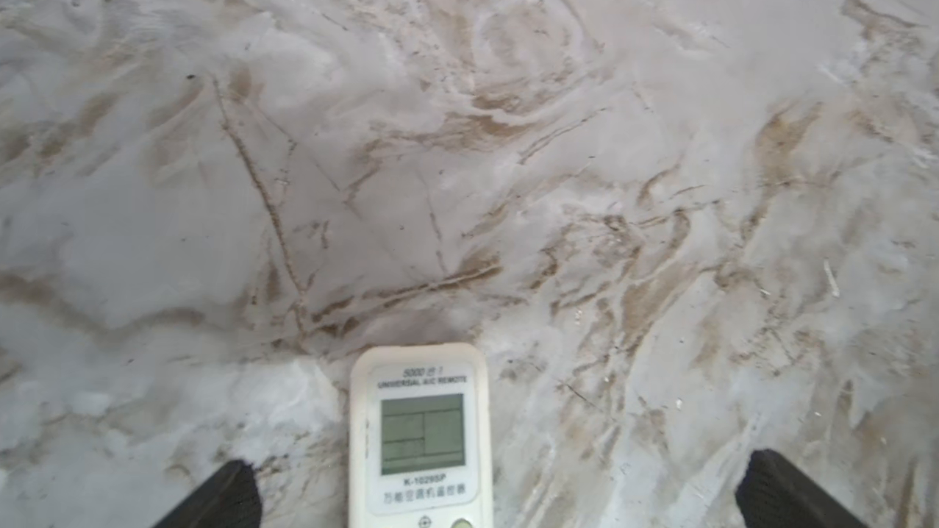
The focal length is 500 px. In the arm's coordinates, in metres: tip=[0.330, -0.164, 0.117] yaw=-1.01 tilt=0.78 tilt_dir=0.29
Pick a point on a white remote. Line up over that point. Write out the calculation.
White remote: at (420, 476)
Where the gripper would land: (428, 430)
Gap right in the image ≈ -0.003 m
Gap up in the image ≈ -0.014 m
Image right, in the arm's axes = (cos(yaw), sin(yaw)) = (cos(-1.01), sin(-1.01)) = (0.532, -0.847)
Image up, in the arm's axes = (-sin(yaw), cos(yaw)) = (0.847, 0.532)
Move = gap right * image right + gap up * image up = -0.003 * (0.532, -0.847) + (-0.014) * (0.847, 0.532) = (-0.013, -0.005) m
New position = tip + move = (0.330, -0.164) + (-0.013, -0.005) = (0.317, -0.169) m
Length of the move = sqrt((-0.013)^2 + (-0.005)^2) = 0.014 m
Lined up before the move (within 0.02 m)? 0.014 < 0.02, so yes
